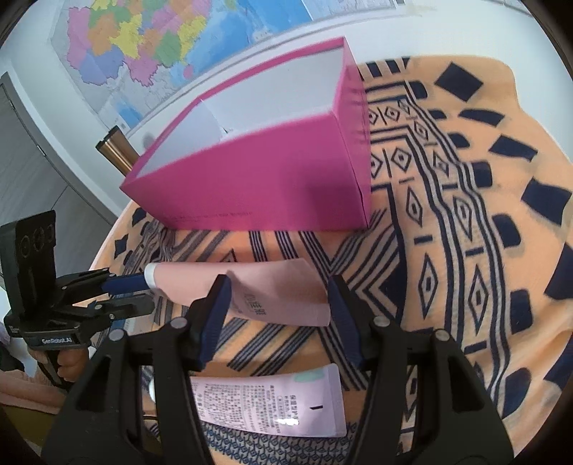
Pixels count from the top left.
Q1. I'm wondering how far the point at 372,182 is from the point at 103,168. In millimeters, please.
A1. Looks like 1269mm.

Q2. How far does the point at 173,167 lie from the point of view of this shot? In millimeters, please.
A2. It's about 164mm away.

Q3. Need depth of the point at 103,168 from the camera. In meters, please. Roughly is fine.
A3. It's roughly 0.88m from the lens.

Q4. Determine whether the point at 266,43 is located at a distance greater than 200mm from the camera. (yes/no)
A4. yes

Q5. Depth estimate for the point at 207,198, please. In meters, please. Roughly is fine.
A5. Depth: 0.19m.

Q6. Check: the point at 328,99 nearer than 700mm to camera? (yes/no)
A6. yes

